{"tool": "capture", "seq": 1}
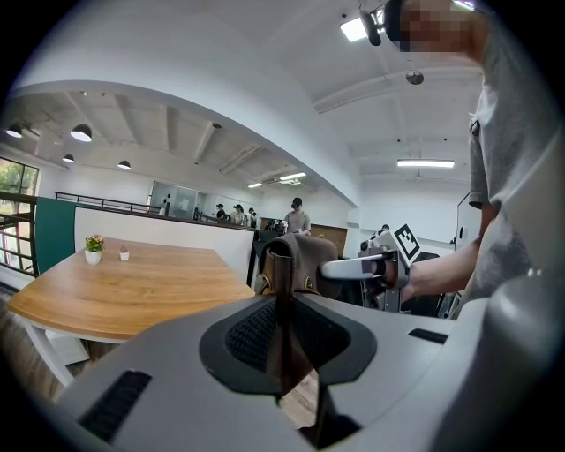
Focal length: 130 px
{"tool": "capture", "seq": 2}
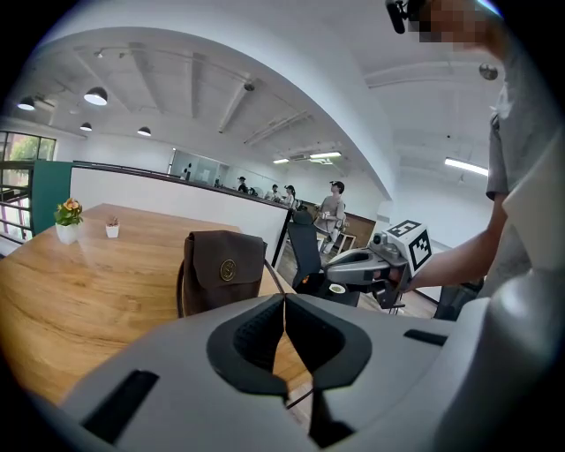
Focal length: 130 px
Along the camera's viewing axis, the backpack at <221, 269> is 0.2 m out.
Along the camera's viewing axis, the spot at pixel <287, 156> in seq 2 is 5.1 m out.
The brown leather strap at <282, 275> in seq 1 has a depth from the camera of 0.1 m.
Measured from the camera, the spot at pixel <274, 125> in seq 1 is 1.6 m away.
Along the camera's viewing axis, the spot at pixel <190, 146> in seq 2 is 4.6 m out.
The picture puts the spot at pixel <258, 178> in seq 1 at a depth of 5.7 m.
